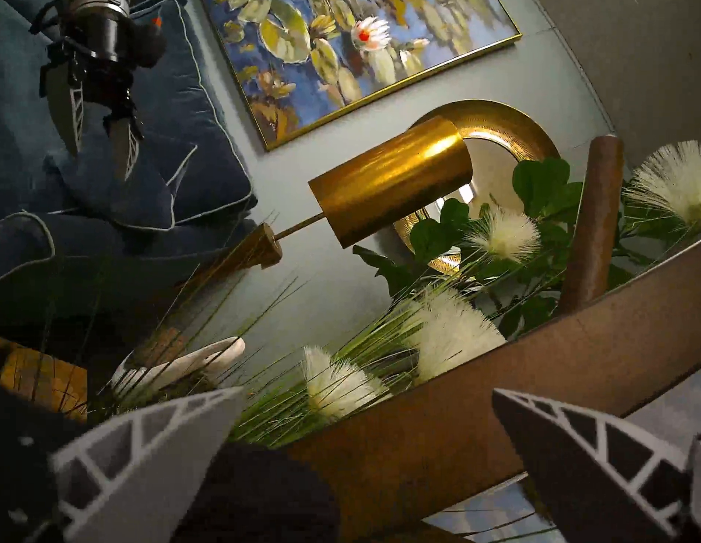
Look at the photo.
### The surface at <229, 211> — depth? (in inches)
50 in, roughly.

### What's the range from the camera to the surface at <467, 42>? (in inches)
Close to 58 in.

### Can you tell how far the post @ <594, 221> is from the camera? (in inches)
The depth is 8 in.

